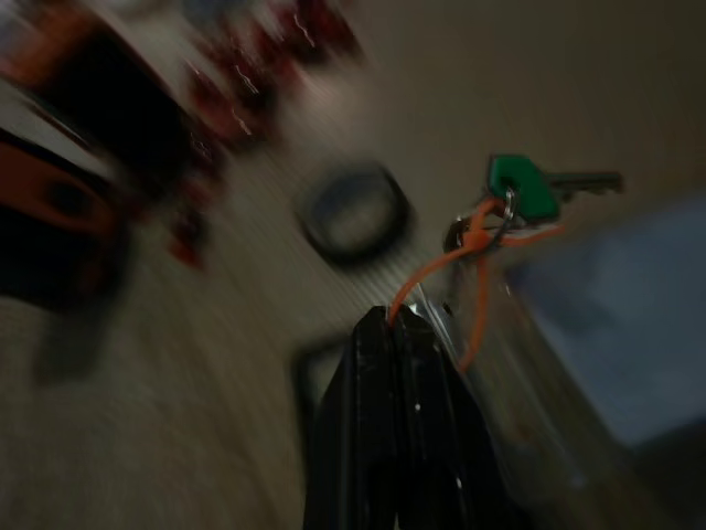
Measured from the camera, is the point at 440,162 farther than the point at 284,25? Answer in JSON. Answer: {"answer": false}
Measured from the camera, is the point at 224,501 farther than the point at 557,420? Answer in JSON. Answer: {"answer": true}
Measured from the camera, is the point at 287,381 farther than the point at 575,326? Answer in JSON. Answer: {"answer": true}
Along the viewing direction, how far away is the point at 383,184? Measure in meters. Answer in JSON. Answer: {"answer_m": 0.227}
Next, the distance between the point at 557,420 and the point at 284,25. Measure in meters. Answer in JSON. Answer: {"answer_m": 0.326}
What is the distance between the point at 287,381 and the point at 575,326, measured point to point? Measure in meters. Answer in JSON. Answer: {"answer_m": 0.119}
